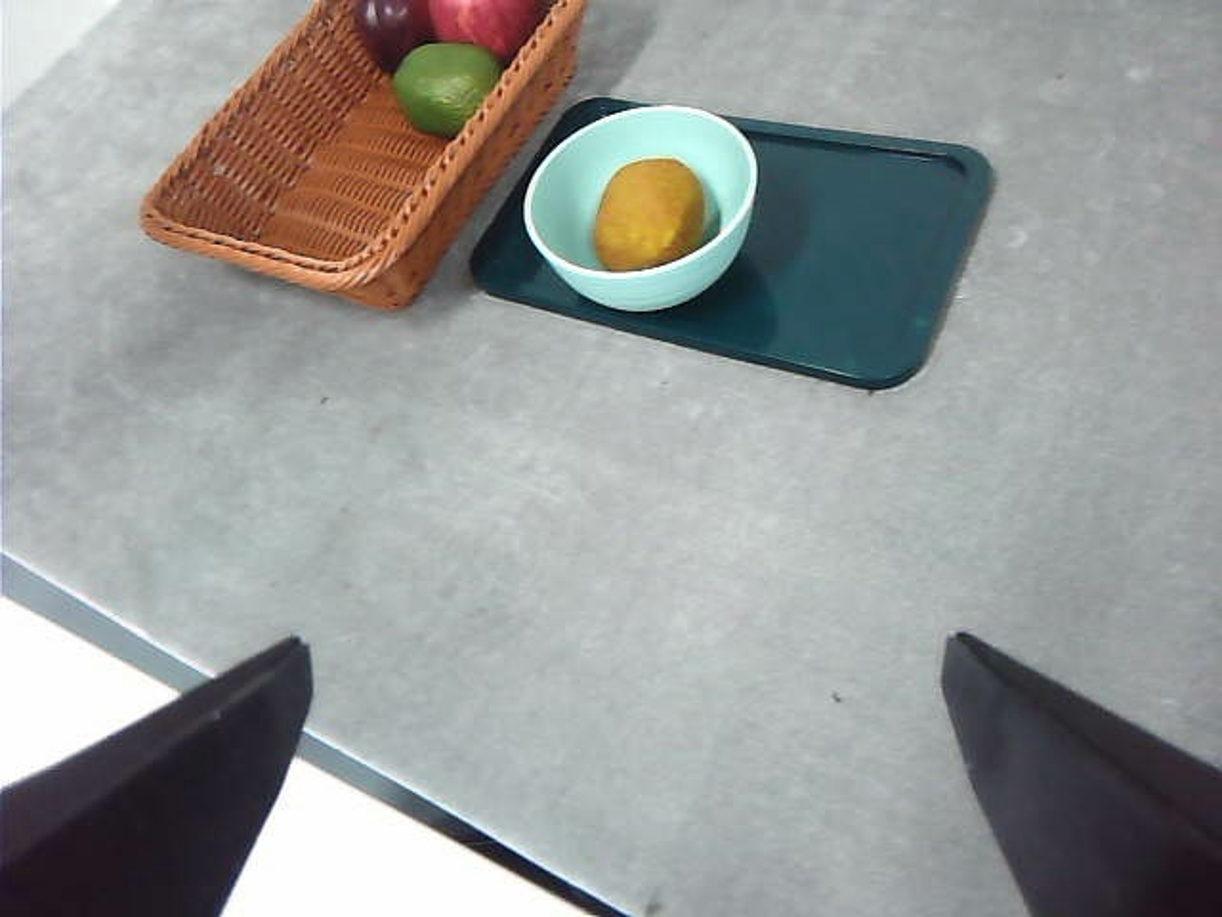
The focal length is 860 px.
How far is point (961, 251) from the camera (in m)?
0.441
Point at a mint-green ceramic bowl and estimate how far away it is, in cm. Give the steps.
Pixel: (575, 230)
Opposite edges: (566, 283), (726, 122)
Apparent size = √((726 − 566)² + (283 − 122)²) = 227 px
Physical size ≈ 12.0 cm
Distance = focal length × physical size / apparent size = 860 × 12.0 / 227 = 45.5 cm
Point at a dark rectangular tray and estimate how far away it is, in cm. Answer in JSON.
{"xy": [860, 230], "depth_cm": 46.5}
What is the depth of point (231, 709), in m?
0.102
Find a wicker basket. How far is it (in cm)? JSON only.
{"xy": [308, 172], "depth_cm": 58.4}
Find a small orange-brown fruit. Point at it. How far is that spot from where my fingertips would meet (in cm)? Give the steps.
Where the fingertips would meet: pixel (633, 663), depth ≈ 12.3 cm
Small orange-brown fruit: pixel (650, 213), depth ≈ 44.1 cm
Ahead = object depth − fingertip depth = 44.1 − 12.3 = 31.8 cm
Right of the fingertips ≈ 1.1 cm
Down from the fingertips ≈ -15.4 cm
Distance = √(ahead² + right² + down²) = √(31.8² + 1.1² + (-15.4)²) = 35.3 cm
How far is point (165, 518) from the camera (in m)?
0.472
